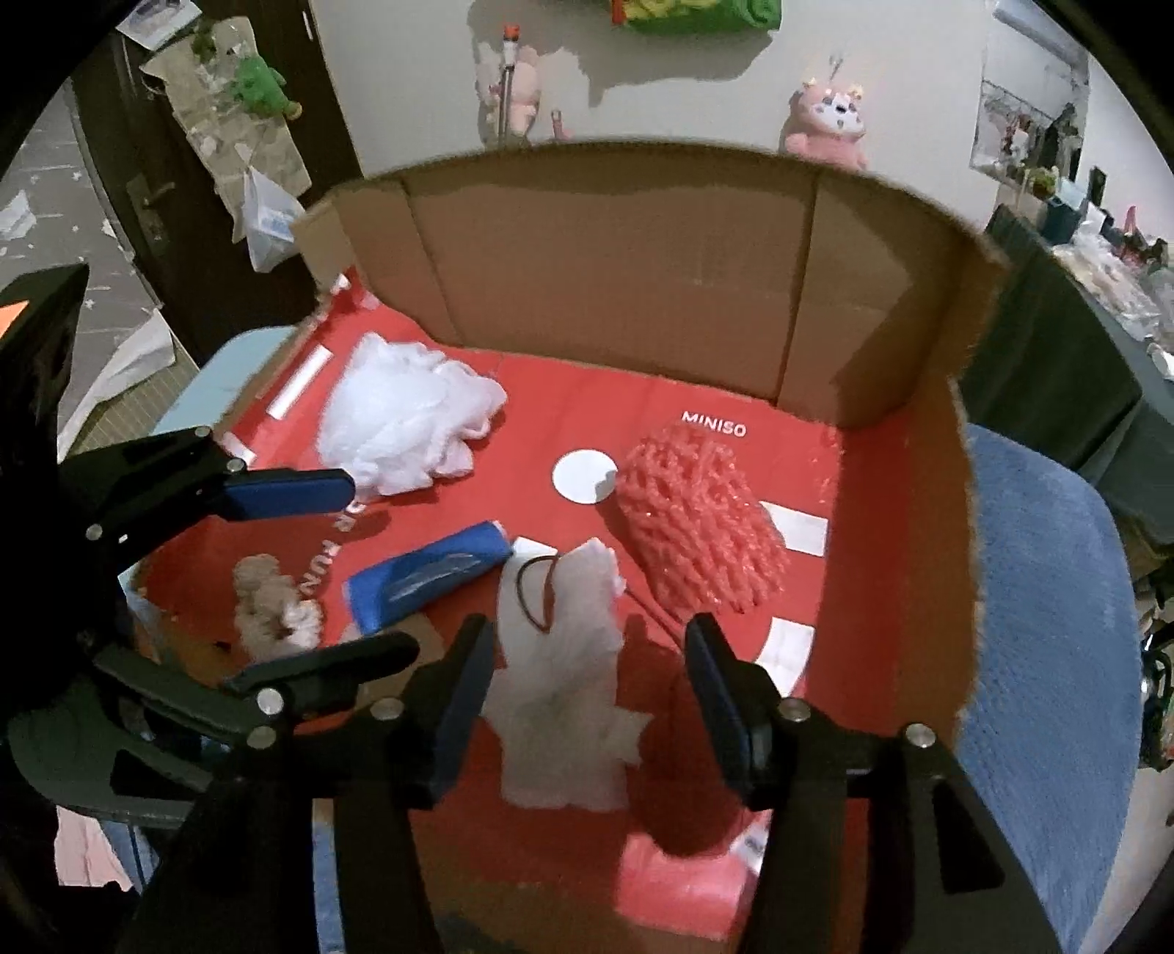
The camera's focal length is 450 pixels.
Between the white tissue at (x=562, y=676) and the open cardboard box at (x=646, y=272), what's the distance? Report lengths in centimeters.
18.5
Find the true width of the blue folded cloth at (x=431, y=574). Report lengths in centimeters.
2.2
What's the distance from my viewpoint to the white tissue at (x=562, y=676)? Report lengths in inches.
6.6
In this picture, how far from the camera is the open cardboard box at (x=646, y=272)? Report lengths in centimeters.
19.4
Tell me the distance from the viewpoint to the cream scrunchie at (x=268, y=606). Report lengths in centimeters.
16.7
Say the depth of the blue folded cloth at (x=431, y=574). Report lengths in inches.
7.0
